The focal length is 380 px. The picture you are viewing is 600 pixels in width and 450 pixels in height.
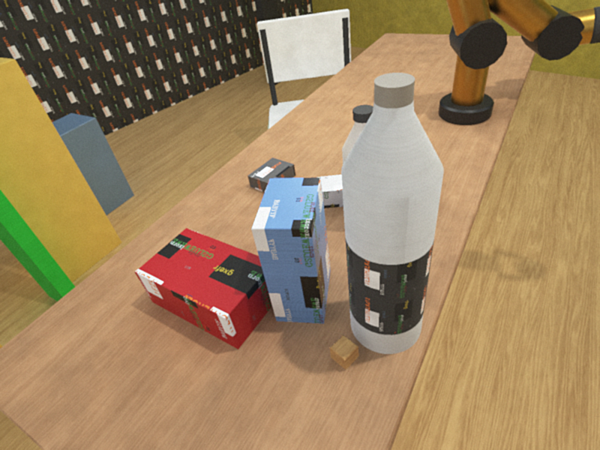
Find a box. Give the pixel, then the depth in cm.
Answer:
[294,248], 41.3 cm

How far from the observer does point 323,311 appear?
491mm

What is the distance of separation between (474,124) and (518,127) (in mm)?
1890

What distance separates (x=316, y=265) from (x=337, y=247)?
0.17m

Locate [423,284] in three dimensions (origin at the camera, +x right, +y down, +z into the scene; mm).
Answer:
(127, 61, 393)

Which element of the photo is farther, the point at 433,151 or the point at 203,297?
the point at 203,297

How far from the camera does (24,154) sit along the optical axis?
1505mm

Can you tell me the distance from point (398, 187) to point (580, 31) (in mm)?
780

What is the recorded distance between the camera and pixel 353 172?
32.1cm

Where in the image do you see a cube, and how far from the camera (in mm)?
(344, 352), 438 mm

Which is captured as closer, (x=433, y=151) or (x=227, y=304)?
(x=433, y=151)

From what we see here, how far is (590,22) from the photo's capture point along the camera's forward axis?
2.520 feet

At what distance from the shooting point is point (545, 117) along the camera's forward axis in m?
2.45

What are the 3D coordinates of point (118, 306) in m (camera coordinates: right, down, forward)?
(-0.269, 0.121, 0.565)

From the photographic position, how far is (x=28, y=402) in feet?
1.52

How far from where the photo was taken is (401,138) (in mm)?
295

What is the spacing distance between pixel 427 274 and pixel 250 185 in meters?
0.45

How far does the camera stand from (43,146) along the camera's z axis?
5.115 ft

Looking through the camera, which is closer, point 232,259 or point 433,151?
point 433,151
